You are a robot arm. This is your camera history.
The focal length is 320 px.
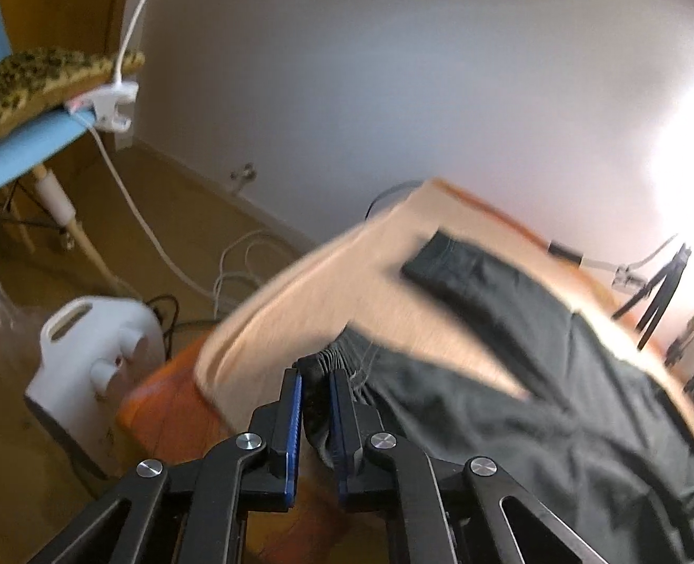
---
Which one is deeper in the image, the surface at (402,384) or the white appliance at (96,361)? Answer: Farther: the white appliance at (96,361)
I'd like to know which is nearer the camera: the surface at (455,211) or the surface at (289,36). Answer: Pretty sure it's the surface at (455,211).
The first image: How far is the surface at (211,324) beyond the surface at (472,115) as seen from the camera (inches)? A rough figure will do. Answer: Roughly 3 in.
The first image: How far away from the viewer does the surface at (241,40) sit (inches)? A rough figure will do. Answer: Looks like 25 in.
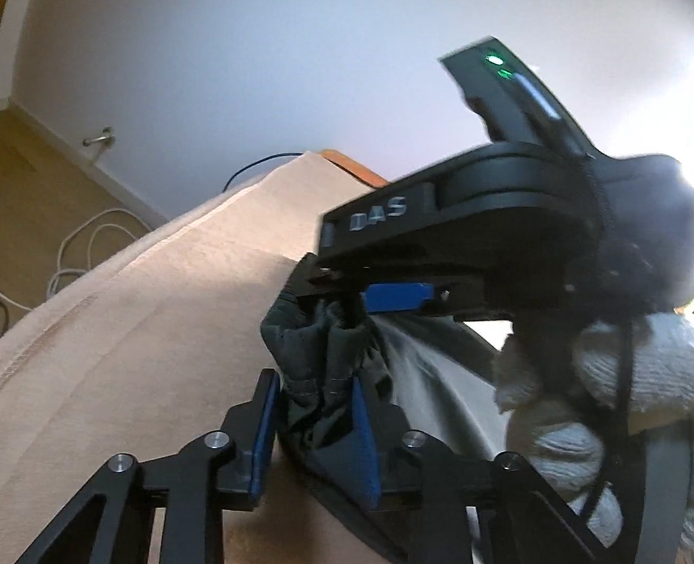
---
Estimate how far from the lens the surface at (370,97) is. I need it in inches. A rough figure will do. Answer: The depth is 16 in.
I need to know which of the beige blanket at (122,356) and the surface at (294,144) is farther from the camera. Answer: That's the surface at (294,144).
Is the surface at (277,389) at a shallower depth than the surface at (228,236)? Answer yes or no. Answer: yes
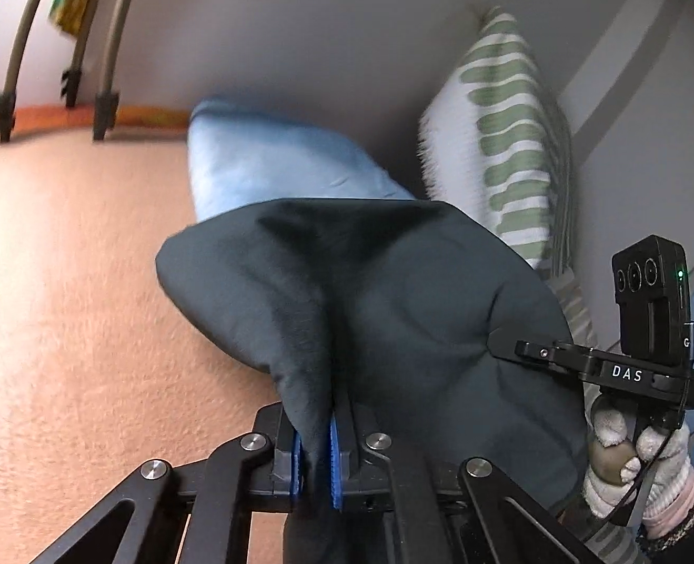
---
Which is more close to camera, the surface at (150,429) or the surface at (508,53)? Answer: The surface at (150,429) is in front.
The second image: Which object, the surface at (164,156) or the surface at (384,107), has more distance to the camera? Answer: The surface at (164,156) is further.
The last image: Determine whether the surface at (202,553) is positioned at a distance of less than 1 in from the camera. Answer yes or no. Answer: no
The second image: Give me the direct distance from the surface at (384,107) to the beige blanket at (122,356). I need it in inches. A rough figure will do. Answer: Around 17 in.
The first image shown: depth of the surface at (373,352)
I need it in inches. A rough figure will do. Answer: 8 in, roughly.
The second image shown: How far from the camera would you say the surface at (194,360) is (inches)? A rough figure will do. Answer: Approximately 5 in.
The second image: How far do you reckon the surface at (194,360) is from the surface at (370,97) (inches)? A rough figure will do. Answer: Roughly 16 in in a straight line.
